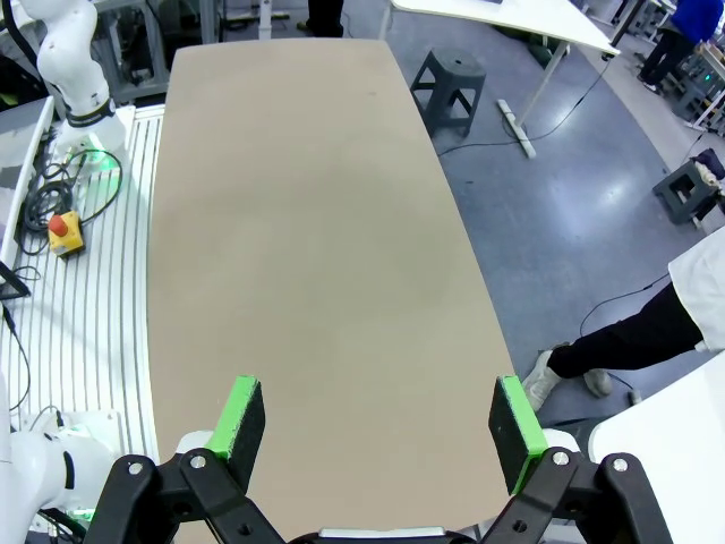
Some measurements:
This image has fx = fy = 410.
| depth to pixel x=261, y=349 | 623 mm |
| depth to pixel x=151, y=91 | 1834 mm |
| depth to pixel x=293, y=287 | 679 mm |
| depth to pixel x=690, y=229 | 2379 mm |
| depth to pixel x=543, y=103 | 2586 mm |
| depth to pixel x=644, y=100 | 3117 mm |
